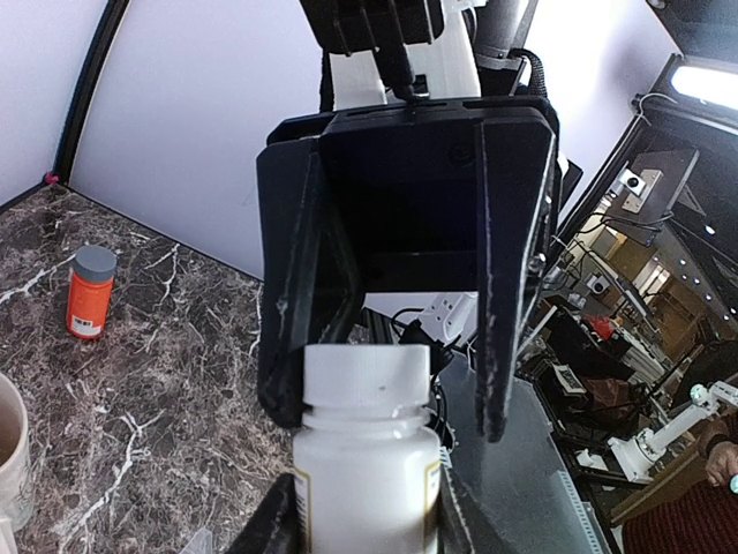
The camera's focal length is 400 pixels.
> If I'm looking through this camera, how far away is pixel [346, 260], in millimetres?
Approximately 141 millimetres.
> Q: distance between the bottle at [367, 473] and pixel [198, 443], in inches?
Approximately 15.8 inches.
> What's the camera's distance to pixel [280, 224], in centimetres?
Approximately 10.3 centimetres.
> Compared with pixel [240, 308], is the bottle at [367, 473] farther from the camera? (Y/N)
N.
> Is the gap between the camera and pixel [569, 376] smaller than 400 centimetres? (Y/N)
Y.
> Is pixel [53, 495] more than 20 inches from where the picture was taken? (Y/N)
N.
